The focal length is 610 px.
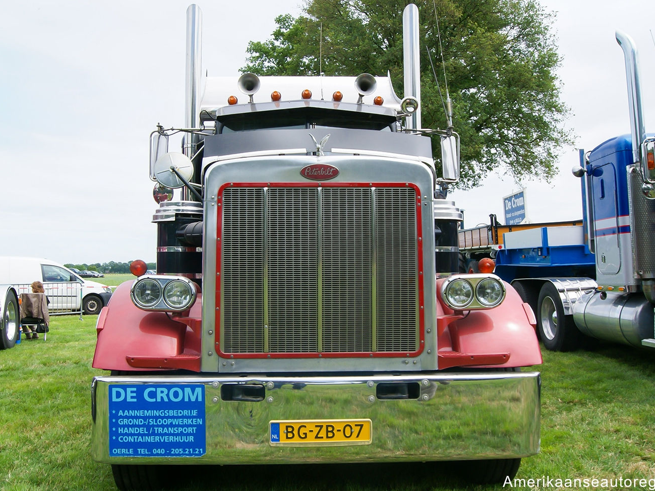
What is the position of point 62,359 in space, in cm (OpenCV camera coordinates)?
(-399, 171, 918)

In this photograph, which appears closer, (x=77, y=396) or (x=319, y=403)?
(x=319, y=403)

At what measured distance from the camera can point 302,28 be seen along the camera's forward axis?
27501 millimetres

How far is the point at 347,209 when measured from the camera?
11.1 feet

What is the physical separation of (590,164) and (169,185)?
5.90m

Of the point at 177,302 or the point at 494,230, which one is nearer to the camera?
the point at 177,302

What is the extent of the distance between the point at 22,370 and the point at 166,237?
5307mm

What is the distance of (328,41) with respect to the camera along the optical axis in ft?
77.4

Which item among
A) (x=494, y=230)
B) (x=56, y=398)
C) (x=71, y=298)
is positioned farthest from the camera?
(x=71, y=298)

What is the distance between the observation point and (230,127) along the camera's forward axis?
5019 mm

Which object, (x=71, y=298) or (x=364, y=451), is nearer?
(x=364, y=451)

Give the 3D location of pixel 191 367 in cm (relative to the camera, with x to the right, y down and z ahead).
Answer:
(-74, 67, 332)

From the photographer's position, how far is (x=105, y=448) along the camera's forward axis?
316 cm

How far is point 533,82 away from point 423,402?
22408 millimetres

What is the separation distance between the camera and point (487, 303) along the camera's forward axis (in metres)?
3.49

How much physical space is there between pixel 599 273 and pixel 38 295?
406 inches

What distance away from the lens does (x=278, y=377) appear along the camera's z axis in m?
3.18

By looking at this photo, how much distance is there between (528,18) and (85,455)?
24.6 m

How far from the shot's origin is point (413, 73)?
5990mm

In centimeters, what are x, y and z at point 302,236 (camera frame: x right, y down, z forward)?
(-14, -5, 335)

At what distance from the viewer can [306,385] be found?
3137 millimetres

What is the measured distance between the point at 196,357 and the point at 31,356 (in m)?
7.47

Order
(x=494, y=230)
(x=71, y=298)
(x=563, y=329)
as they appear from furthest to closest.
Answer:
1. (x=71, y=298)
2. (x=494, y=230)
3. (x=563, y=329)
